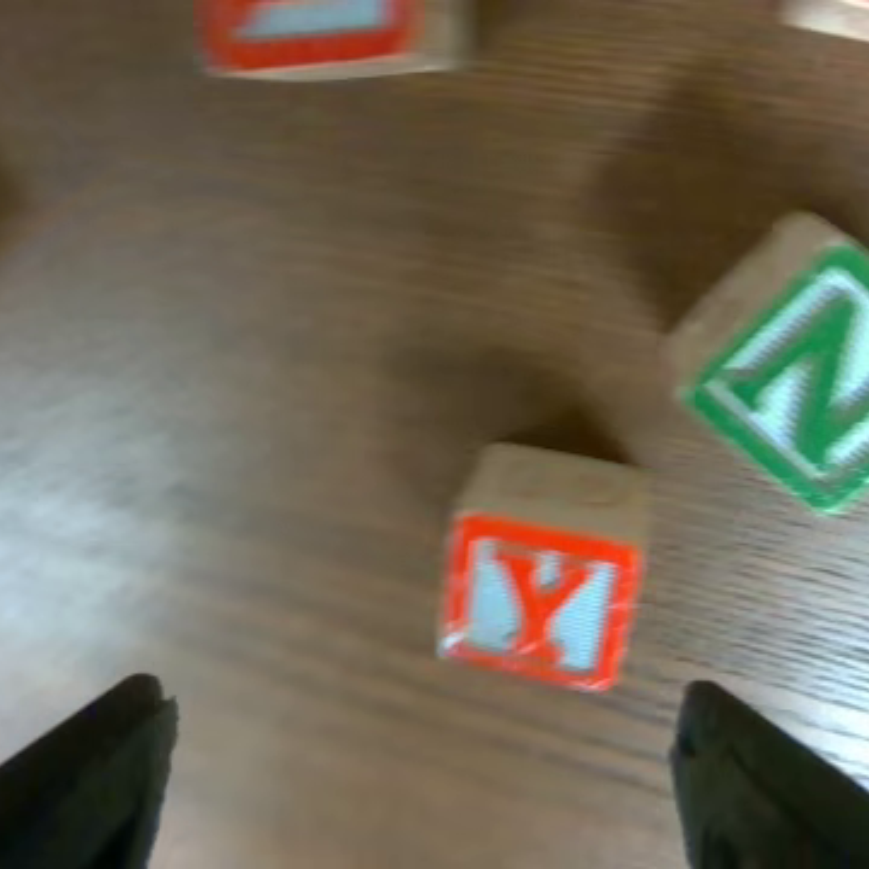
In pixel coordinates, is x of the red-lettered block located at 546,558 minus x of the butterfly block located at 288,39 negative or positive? Positive.
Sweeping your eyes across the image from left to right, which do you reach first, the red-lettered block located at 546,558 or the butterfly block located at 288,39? The butterfly block.
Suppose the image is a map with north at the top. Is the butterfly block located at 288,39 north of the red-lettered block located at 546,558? Yes.
